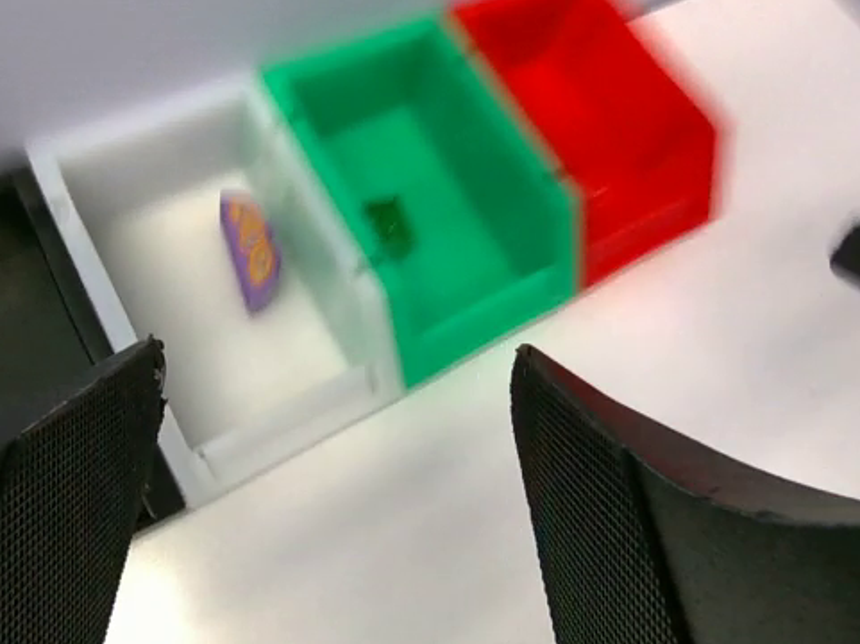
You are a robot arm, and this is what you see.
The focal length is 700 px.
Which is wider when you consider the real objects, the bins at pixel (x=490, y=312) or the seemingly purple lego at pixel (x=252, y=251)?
bins
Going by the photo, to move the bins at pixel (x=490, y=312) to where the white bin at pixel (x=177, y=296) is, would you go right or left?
left
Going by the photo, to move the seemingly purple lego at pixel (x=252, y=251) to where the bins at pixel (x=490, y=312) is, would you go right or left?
right
